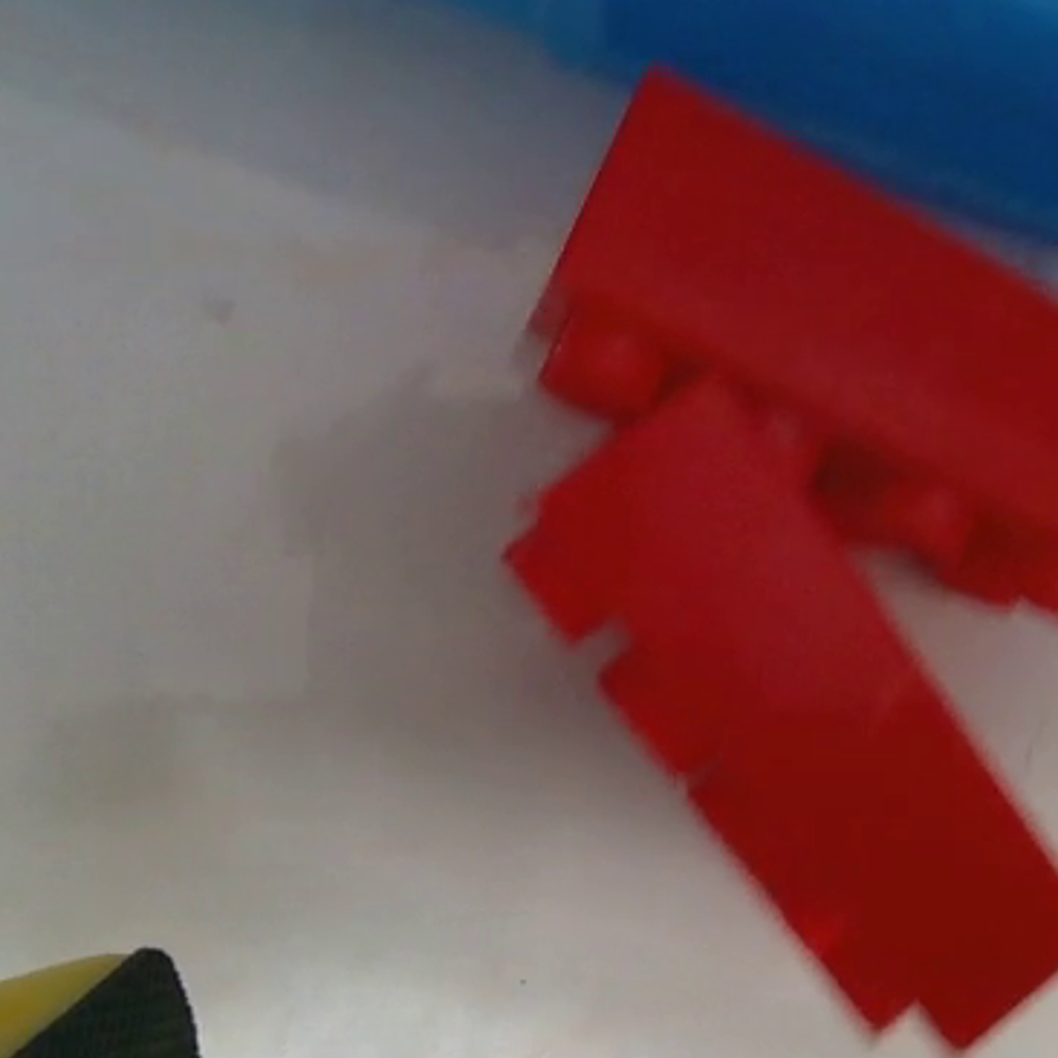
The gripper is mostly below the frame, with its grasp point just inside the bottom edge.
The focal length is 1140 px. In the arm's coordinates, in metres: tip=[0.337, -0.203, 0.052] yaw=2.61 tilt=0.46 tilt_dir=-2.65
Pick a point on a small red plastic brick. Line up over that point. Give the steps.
Small red plastic brick: at (770, 680)
Spot straight below the gripper: (616, 879)
Offset right in the image ≈ 0.008 m
Offset up in the image ≈ 0.027 m
Image right, in the arm's axes = (cos(yaw), sin(yaw)) = (cos(2.61), sin(2.61)) = (-0.862, 0.507)
Image up, in the arm's axes = (-sin(yaw), cos(yaw)) = (-0.507, -0.862)
Move = offset right × image right + offset up × image up = 0.008 × (-0.862, 0.507) + 0.027 × (-0.507, -0.862) = (-0.021, -0.019) m
Goal = tip + move = (0.337, -0.203) + (-0.021, -0.019) = (0.316, -0.222) m
Length of the move = √((-0.021)² + (-0.019)²) = 0.028 m
Already lined up (within 0.02 m)? 0.028 ≥ 0.02, so no
